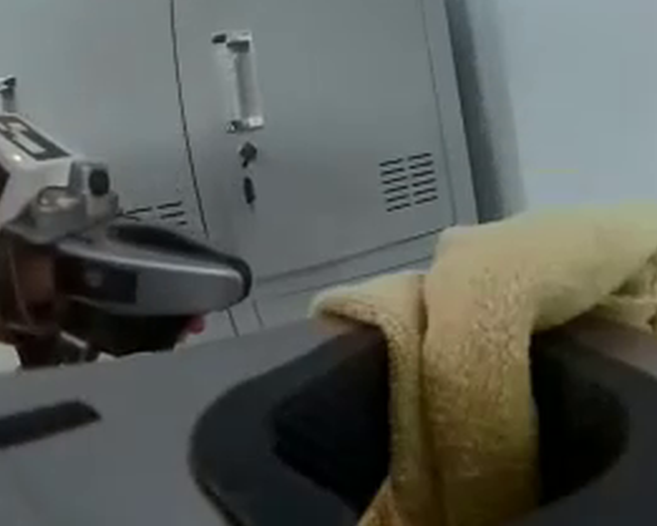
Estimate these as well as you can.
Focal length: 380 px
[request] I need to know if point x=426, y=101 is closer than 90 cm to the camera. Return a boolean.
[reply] True
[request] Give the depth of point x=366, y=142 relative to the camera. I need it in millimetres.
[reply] Approx. 424 mm.
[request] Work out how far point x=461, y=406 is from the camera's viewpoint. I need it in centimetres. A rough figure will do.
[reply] Approx. 8 cm.
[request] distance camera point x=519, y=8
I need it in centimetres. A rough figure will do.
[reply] Approx. 32 cm.
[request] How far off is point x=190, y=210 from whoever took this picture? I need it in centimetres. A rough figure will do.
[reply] Approx. 45 cm.
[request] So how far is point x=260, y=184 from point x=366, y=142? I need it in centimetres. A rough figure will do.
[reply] Approx. 13 cm.
